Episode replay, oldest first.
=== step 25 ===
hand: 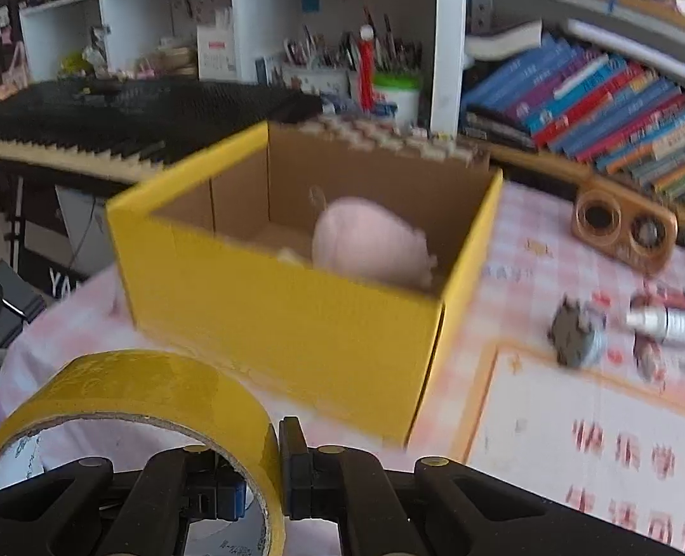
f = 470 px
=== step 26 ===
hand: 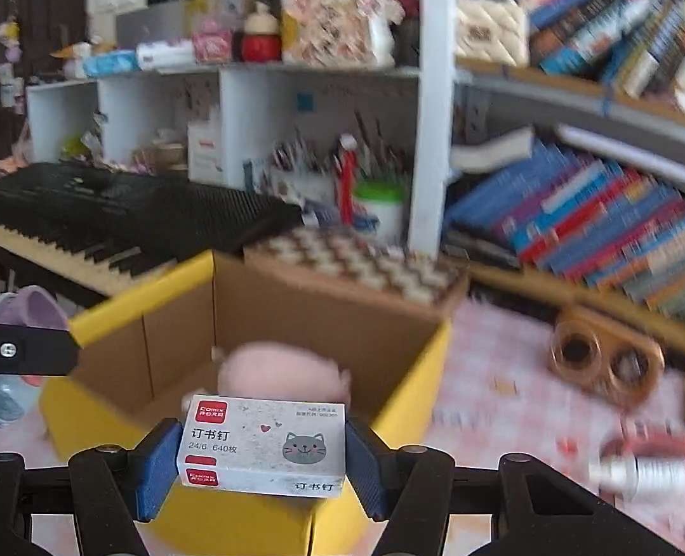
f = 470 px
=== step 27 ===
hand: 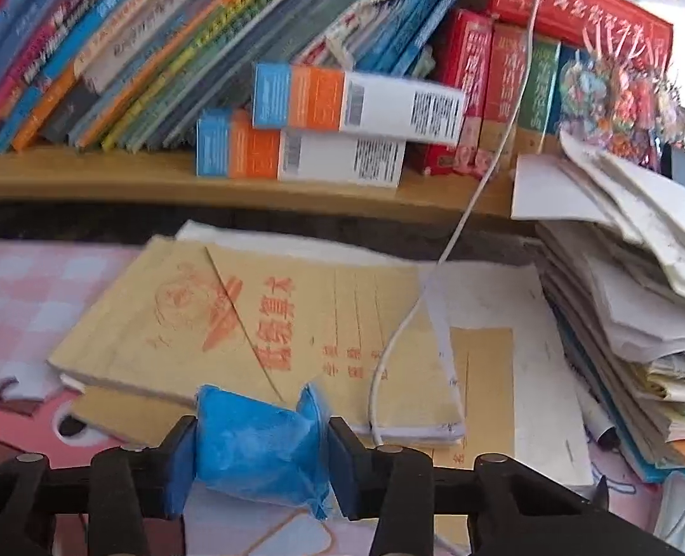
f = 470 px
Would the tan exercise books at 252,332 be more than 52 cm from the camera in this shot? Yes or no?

no

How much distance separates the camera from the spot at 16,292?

I'd estimate 23.4 cm.

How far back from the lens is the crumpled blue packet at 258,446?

Depth: 12.5 cm.

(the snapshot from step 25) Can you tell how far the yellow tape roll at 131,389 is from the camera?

It's 9.5 cm away.

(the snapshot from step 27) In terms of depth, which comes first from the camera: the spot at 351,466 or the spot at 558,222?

The spot at 351,466, I think.

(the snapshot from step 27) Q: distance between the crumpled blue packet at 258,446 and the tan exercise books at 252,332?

roughly 10.3 cm

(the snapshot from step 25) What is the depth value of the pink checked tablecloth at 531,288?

Maybe 46.2 cm.

